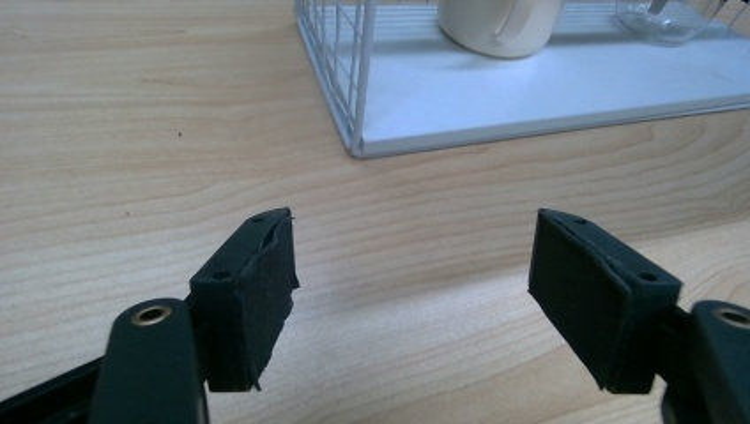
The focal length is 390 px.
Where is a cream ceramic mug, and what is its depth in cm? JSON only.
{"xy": [501, 29], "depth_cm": 24.8}
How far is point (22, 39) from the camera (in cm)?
24.1
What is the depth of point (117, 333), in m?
0.062
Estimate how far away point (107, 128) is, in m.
0.203
